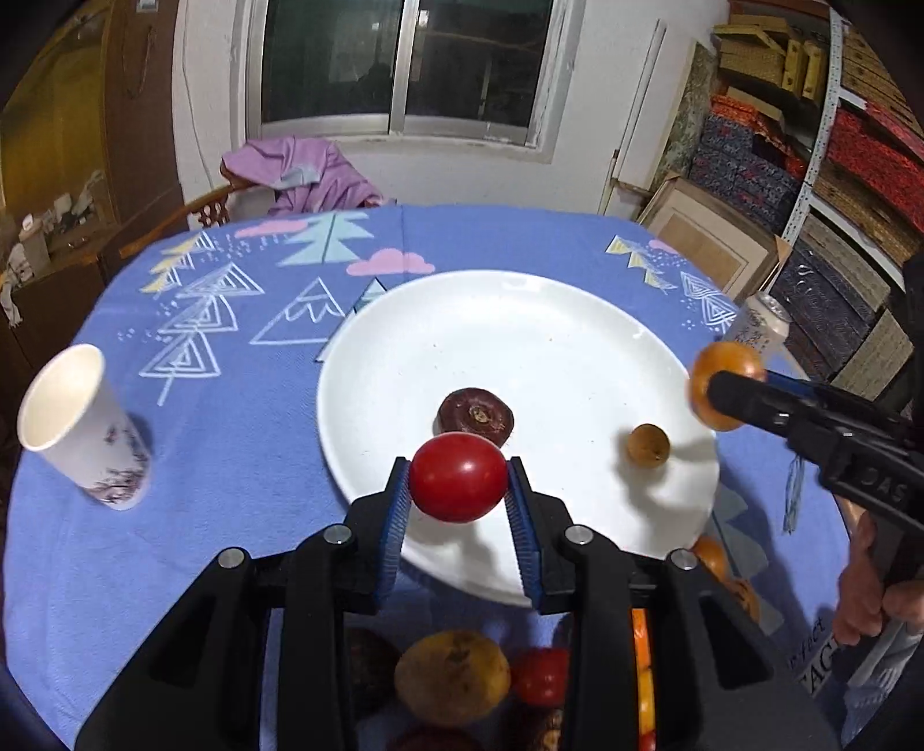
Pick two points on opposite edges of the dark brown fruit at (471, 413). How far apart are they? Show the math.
Physical size ≈ 4.2 cm
Edge pixels: (439, 407), (514, 423)
Size in the image = sqrt((514 - 439)^2 + (423 - 407)^2) = 77 px
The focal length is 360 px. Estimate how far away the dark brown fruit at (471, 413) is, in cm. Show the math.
Depth = focal length * physical size / size in the image = 360 * 4.2 / 77 = 19.6 cm
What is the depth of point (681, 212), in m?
1.097
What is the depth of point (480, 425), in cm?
18.8
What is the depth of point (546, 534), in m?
0.081
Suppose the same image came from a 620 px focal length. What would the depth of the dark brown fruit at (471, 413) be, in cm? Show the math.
Depth = focal length * physical size / size in the image = 620 * 4.2 / 77 = 33.8 cm
